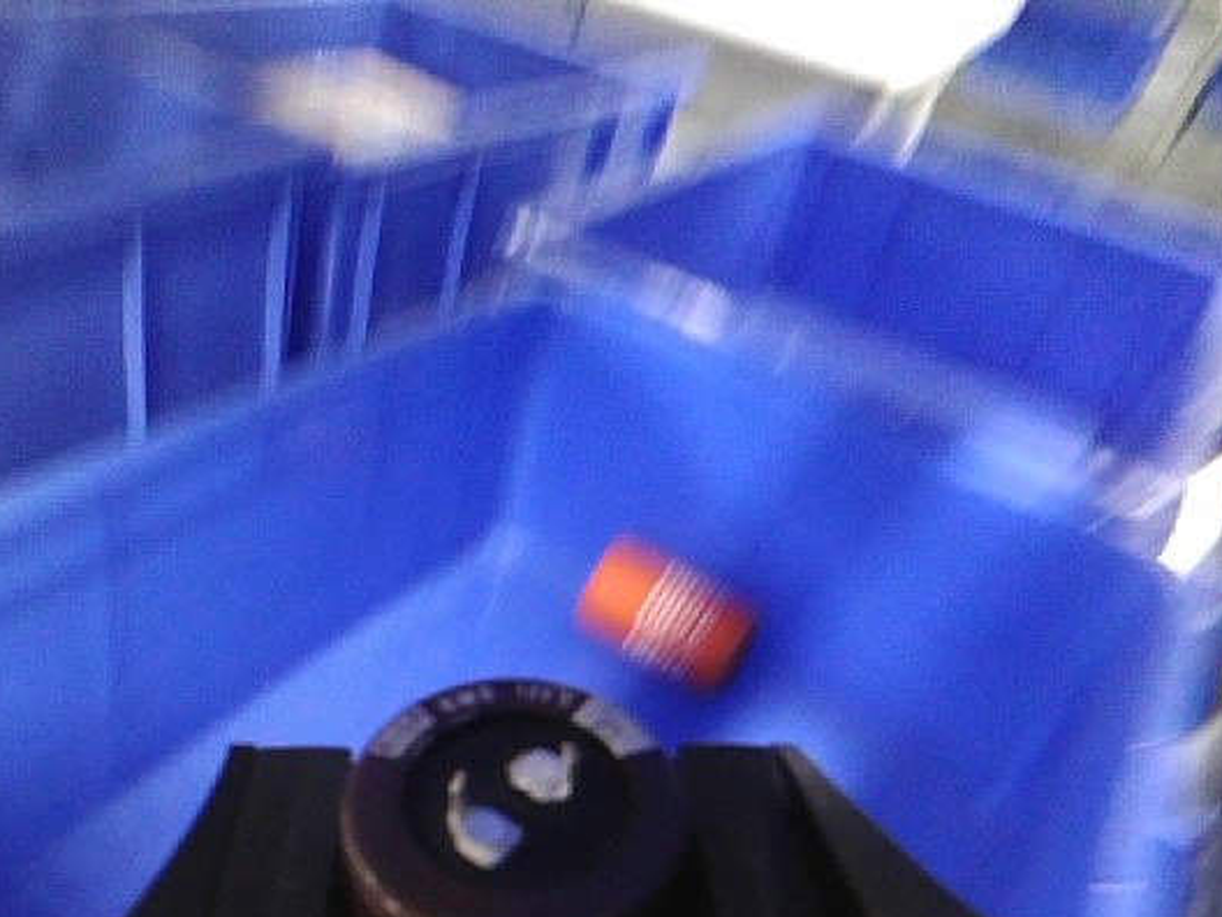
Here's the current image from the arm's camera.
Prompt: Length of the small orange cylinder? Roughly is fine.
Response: 3in

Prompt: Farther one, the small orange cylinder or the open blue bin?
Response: The small orange cylinder

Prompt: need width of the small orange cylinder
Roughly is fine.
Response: 2in

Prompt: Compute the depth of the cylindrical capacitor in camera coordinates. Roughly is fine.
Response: 4in

